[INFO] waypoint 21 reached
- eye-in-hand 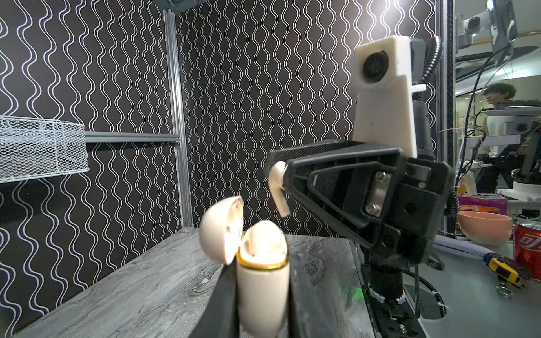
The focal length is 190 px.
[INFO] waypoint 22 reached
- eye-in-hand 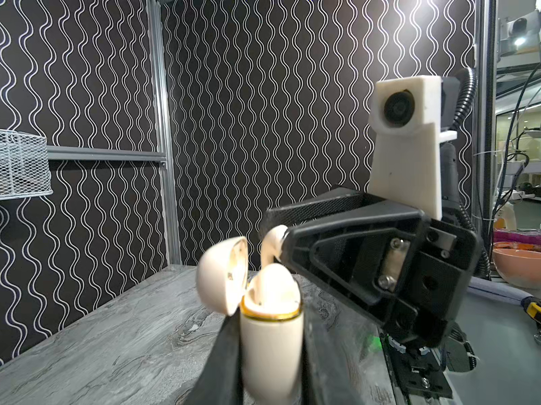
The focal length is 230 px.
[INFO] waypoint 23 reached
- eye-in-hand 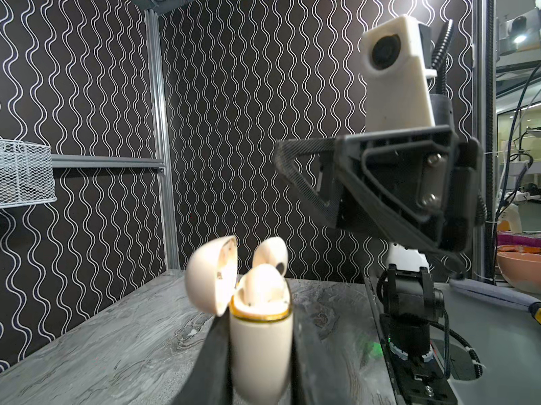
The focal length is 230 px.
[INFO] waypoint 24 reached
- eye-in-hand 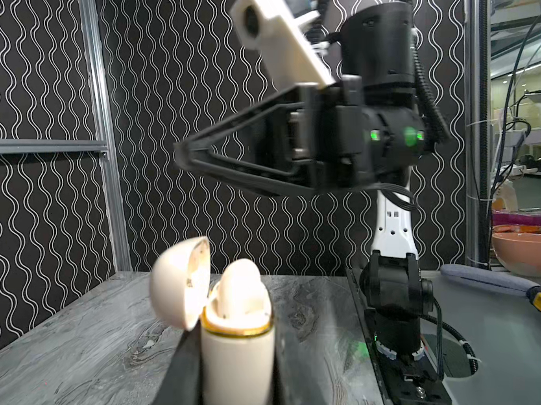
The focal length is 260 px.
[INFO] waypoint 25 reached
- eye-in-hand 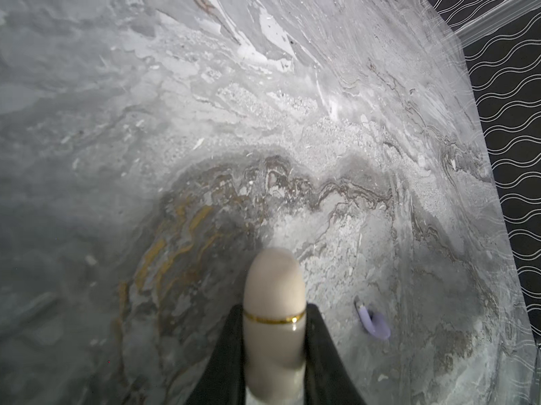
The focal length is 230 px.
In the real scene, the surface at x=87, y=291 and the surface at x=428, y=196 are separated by 12.8 inches, point to point.
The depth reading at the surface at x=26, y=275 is 2.9 inches.
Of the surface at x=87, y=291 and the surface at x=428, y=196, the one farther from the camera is the surface at x=428, y=196.
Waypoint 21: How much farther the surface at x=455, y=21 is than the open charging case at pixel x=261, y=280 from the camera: 20.7 inches.
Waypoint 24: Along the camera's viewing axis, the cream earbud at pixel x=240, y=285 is 3.1 inches out.
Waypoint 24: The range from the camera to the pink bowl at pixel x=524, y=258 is 26.5 inches.
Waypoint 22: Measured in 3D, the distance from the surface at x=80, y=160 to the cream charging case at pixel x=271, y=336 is 30.7 inches.
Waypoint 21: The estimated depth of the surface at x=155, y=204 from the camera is 31.0 inches.
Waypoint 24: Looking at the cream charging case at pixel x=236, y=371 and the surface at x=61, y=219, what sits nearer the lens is the cream charging case at pixel x=236, y=371.
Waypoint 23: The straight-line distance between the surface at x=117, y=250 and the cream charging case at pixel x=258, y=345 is 32.6 inches.
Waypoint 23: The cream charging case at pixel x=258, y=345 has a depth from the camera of 2.7 inches.
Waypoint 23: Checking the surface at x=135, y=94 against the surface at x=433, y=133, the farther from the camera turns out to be the surface at x=135, y=94.
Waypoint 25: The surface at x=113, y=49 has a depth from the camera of 3.7 inches.
